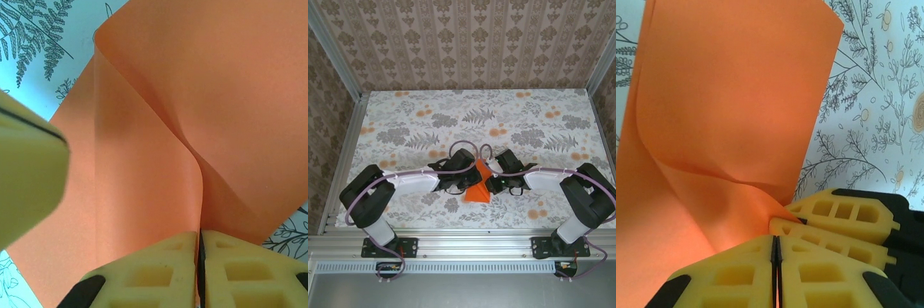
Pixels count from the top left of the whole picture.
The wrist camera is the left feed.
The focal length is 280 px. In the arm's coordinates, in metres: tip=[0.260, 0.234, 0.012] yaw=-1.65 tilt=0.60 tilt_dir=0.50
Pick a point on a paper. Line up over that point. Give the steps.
Paper: pixel (265, 88)
Where the gripper would land: (201, 241)
Error right in the image: about 0.023 m
Error up in the image: about 0.051 m
Image right, in the arm's axes = (cos(yaw), sin(yaw)) = (cos(-1.65), sin(-1.65)) = (-0.079, -0.997)
Image up, in the arm's axes = (-sin(yaw), cos(yaw)) = (0.997, -0.079)
Move = error right * image right + error up * image up = 0.023 * (-0.079, -0.997) + 0.051 * (0.997, -0.079) = (0.049, -0.027) m
Target = tip + move = (0.260, 0.234) + (0.049, -0.027) = (0.309, 0.207) m
Length of the move = sqrt(0.049^2 + (-0.027)^2) = 0.056 m
Already lined up (within 0.02 m)? 0.056 >= 0.02, so no
